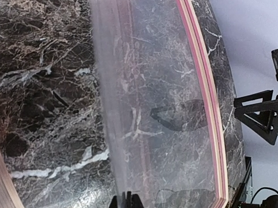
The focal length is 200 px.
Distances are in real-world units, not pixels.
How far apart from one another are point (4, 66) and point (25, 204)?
0.098 meters

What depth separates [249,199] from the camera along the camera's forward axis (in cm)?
55.7

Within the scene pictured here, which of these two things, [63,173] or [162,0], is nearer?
[63,173]

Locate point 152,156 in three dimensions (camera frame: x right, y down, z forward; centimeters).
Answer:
(1.5, 5.7, 21.1)

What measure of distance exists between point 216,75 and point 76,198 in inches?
13.84

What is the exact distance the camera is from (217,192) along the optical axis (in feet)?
1.123

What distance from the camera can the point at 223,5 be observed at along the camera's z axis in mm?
490

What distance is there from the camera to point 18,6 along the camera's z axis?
0.118 metres

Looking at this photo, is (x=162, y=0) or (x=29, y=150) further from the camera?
(x=162, y=0)

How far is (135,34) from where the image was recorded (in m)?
0.210

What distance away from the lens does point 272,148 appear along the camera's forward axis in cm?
53.6

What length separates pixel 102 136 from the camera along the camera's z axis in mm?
167

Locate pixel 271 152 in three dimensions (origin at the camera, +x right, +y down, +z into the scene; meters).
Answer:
(0.438, 0.161, 0.543)

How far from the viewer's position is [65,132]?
0.142m

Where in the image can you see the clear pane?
(115, 103)

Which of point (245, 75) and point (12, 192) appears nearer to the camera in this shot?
point (12, 192)

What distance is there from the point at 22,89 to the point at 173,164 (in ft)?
0.630

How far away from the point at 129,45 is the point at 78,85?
0.249 feet
